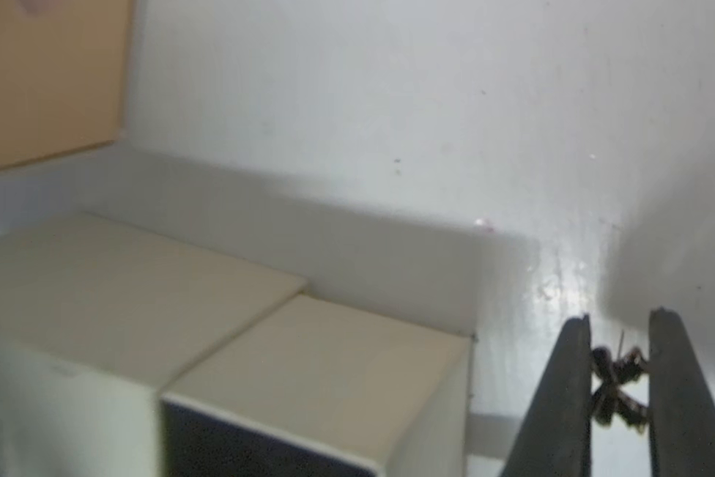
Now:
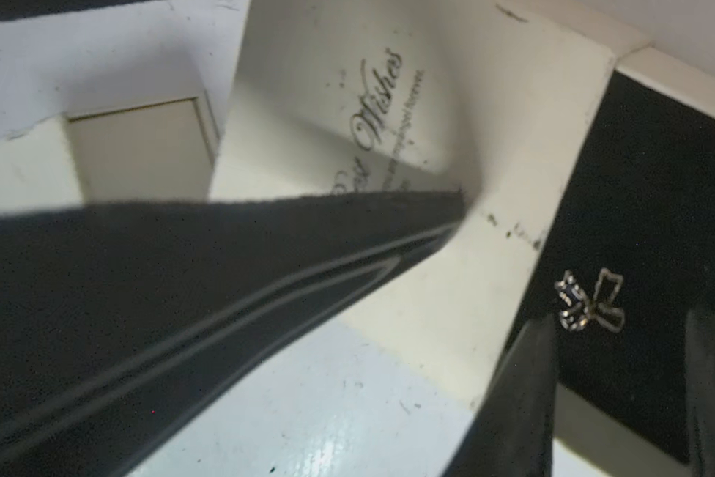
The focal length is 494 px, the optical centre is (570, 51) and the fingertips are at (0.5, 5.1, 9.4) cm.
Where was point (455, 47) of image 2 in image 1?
[32, 406]
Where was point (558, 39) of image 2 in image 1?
[104, 386]
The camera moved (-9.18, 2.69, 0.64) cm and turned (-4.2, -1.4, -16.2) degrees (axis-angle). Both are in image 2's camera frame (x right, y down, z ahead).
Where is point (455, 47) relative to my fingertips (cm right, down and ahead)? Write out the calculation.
Match in image 1: (32, 406)
Lens distortion: small
With the camera's turn undone = (32, 406) rotated by (4.2, 1.4, 16.2) degrees = (9, 197)
Disparity in x = 9 − 455 = -446 px
Pixels from centre = 9 − 570 = -561 px
Depth = (focal length × move right − pixels from centre × move ahead) / disparity = (494 × (-9.18) − (-561) × 0.64) / (-446) = (-4534.92 − (-359.04)) / (-446) = -4175.88 / (-446) = 9.4 cm
Right of the camera = (x − centre x) × depth / focal length = (455 − 570) × 9.4 / 494 = -2.2 cm
Down from the camera = (y − centre y) × depth / focal length = (47 − 51) × 9.4 / 494 = -0.1 cm
Offset = (right, down, depth) − fingertips = (-2.2, -0.1, 9.4) − (0.5, 5.1, 9.4) = (-2.7, -5.2, 0.0) cm
Would the fingertips close on that exact spot? no
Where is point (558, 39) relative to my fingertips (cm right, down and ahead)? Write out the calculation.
Match in image 1: (104, 386)
Lens distortion: small
With the camera's turn undone = (104, 386) rotated by (4.2, 1.4, 16.2) degrees = (77, 198)
Disparity in x = 77 − 558 = -481 px
Pixels from centre = 77 − 570 = -493 px
Depth = (focal length × move right − pixels from centre × move ahead) / disparity = (494 × (-9.18) − (-493) × 0.64) / (-481) = (-4534.92 − (-315.52)) / (-481) = -4219.4 / (-481) = 8.8 cm
Right of the camera = (x − centre x) × depth / focal length = (558 − 570) × 8.8 / 494 = -0.2 cm
Down from the camera = (y − centre y) × depth / focal length = (39 − 51) × 8.8 / 494 = -0.2 cm
Offset = (right, down, depth) − fingertips = (-0.2, -0.2, 8.8) − (0.5, 5.1, 9.4) = (-0.7, -5.3, -0.6) cm
Would the fingertips close on that exact spot? no
